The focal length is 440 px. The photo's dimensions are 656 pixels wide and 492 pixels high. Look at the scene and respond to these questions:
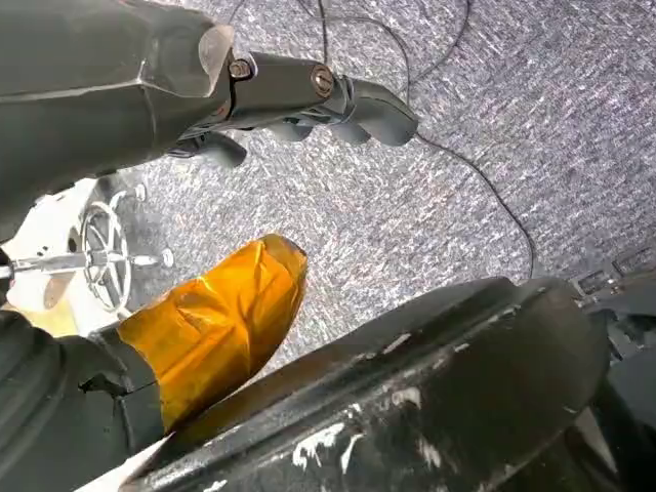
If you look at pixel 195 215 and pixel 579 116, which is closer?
pixel 579 116

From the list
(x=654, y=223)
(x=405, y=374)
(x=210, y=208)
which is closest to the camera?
(x=405, y=374)

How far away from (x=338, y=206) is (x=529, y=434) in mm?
884

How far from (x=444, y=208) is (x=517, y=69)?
24.3 centimetres

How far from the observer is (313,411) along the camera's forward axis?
2.49 inches

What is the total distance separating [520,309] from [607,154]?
68.0 cm

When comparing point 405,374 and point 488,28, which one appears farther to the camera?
point 488,28

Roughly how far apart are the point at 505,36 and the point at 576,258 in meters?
0.356

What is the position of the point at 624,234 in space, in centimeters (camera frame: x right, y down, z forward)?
(41.1, -1.6, 63.5)

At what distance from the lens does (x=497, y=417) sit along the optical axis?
0.061 m

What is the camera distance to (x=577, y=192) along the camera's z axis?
2.178 ft

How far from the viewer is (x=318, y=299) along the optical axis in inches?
39.47

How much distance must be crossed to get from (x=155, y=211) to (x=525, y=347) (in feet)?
4.755

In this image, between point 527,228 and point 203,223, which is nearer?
point 527,228

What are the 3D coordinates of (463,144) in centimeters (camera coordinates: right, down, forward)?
(22.6, -17.1, 75.8)

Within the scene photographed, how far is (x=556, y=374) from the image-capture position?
0.069 m

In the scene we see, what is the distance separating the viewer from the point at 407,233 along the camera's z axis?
84.6cm

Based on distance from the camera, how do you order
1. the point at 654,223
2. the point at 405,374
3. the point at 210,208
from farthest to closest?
1. the point at 210,208
2. the point at 654,223
3. the point at 405,374

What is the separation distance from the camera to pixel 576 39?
643mm

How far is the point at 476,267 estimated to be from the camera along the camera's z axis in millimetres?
773

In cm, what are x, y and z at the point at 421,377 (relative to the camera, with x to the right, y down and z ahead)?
(1.3, 1.8, 6.1)

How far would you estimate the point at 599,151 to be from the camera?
2.103 feet

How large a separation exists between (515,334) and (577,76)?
2.327 ft
